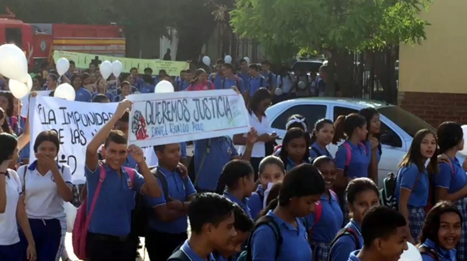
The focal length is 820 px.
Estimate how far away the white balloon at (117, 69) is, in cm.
1712.5
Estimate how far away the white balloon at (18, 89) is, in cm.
800.0
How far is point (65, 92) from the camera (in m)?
9.883
